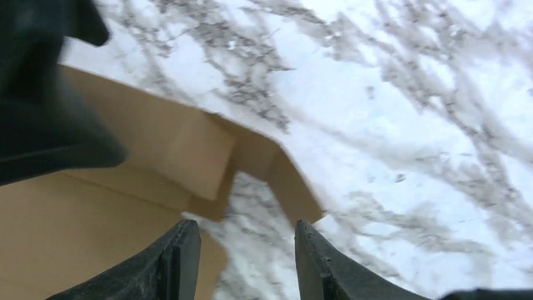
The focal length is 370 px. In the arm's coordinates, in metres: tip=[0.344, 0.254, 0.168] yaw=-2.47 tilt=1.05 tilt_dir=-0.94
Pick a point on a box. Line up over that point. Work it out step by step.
Box: pixel (15, 240)
Spot straight below the gripper: (240, 237)
Error right in the image ≈ -0.177 m
Error up in the image ≈ -0.001 m
Image right, in the arm's axes = (cos(yaw), sin(yaw)) = (cos(-2.47), sin(-2.47)) = (-0.783, -0.622)
Image up, in the arm's axes = (-sin(yaw), cos(yaw)) = (0.622, -0.783)
Move = error right × image right + error up × image up = -0.177 × (-0.783, -0.622) + (-0.001) × (0.622, -0.783) = (0.138, 0.111) m
New position = tip + move = (0.344, 0.254) + (0.138, 0.111) = (0.482, 0.365) m
Distance to move = √(0.138² + 0.111²) = 0.177 m
Lined up before the move (within 0.02 m)? 0.177 ≥ 0.02, so no
